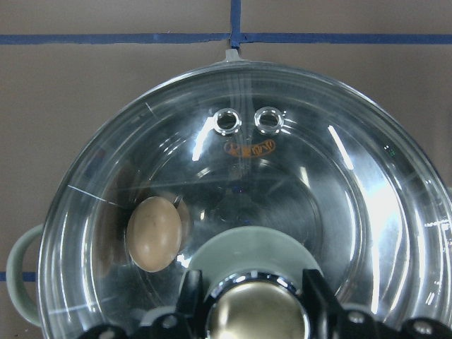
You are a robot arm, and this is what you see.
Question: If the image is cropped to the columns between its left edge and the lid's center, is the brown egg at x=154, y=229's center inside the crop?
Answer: Yes

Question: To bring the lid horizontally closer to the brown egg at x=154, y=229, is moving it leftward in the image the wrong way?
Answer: No

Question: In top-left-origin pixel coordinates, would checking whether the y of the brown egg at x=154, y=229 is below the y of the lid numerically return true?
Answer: No

